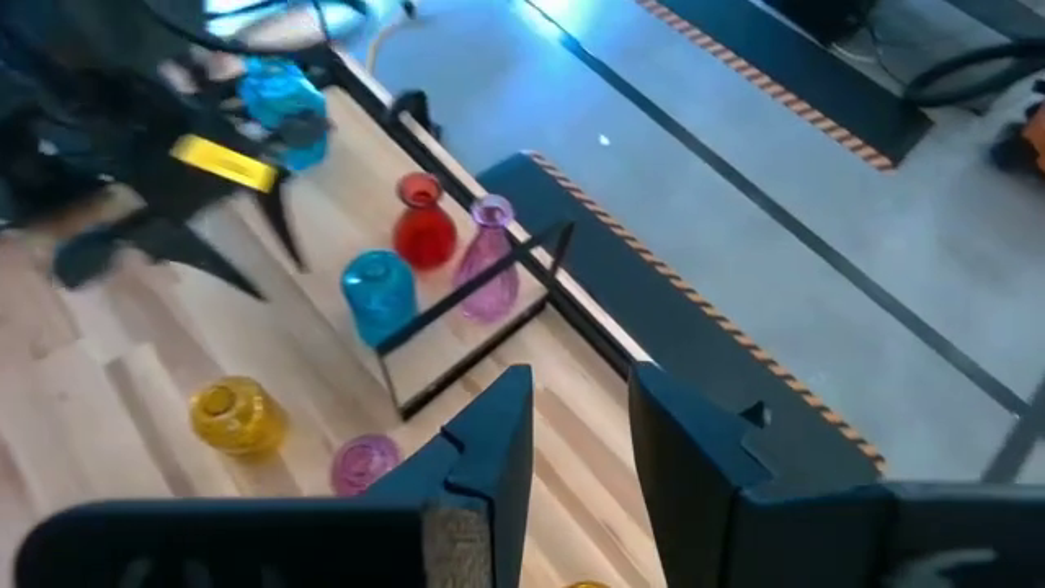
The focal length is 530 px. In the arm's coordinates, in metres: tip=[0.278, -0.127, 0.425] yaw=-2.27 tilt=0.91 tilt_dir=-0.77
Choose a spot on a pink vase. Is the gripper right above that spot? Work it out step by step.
Pink vase: at (487, 304)
Spot straight below the gripper: (501, 565)
Error right in the picture ≈ -0.026 m
Error up in the picture ≈ 0.225 m
Picture right, in the arm's axes = (cos(yaw), sin(yaw)) = (cos(-2.27), sin(-2.27)) = (-0.644, -0.765)
Picture up, in the arm's axes = (-sin(yaw), cos(yaw)) = (0.765, -0.644)
Move = error right × picture right + error up × picture up = -0.026 × (-0.644, -0.765) + 0.225 × (0.765, -0.644) = (0.189, -0.125) m
Goal = tip + move = (0.278, -0.127) + (0.189, -0.125) = (0.467, -0.252) m
Length of the move = √(0.189² + (-0.125)²) = 0.227 m
Lined up (within 0.02 m)? 0.227 ≥ 0.02, so no
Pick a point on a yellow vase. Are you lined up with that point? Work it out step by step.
Yellow vase: at (237, 417)
Spot straight below the gripper: (501, 565)
Error right in the picture ≈ -0.223 m
Error up in the picture ≈ 0.097 m
Picture right, in the arm's axes = (cos(yaw), sin(yaw)) = (cos(-2.27), sin(-2.27)) = (-0.644, -0.765)
Picture up, in the arm's axes = (-sin(yaw), cos(yaw)) = (0.765, -0.644)
Move = error right × picture right + error up × picture up = -0.223 × (-0.644, -0.765) + 0.097 × (0.765, -0.644) = (0.218, 0.108) m
Goal = tip + move = (0.278, -0.127) + (0.218, 0.108) = (0.496, -0.019) m
Length of the move = √(0.218² + 0.108²) = 0.243 m
Lined up (within 0.02 m)? 0.243 ≥ 0.02, so no
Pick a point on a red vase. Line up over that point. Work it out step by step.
Red vase: at (426, 231)
Spot straight below the gripper: (501, 565)
Error right in the picture ≈ -0.089 m
Error up in the picture ≈ 0.287 m
Picture right, in the arm's axes = (cos(yaw), sin(yaw)) = (cos(-2.27), sin(-2.27)) = (-0.644, -0.765)
Picture up, in the arm's axes = (-sin(yaw), cos(yaw)) = (0.765, -0.644)
Move = error right × picture right + error up × picture up = -0.089 × (-0.644, -0.765) + 0.287 × (0.765, -0.644) = (0.277, -0.117) m
Goal = tip + move = (0.278, -0.127) + (0.277, -0.117) = (0.555, -0.244) m
Length of the move = √(0.277² + (-0.117)²) = 0.301 m
Lined up before moving (within 0.02 m)? 0.301 ≥ 0.02, so no
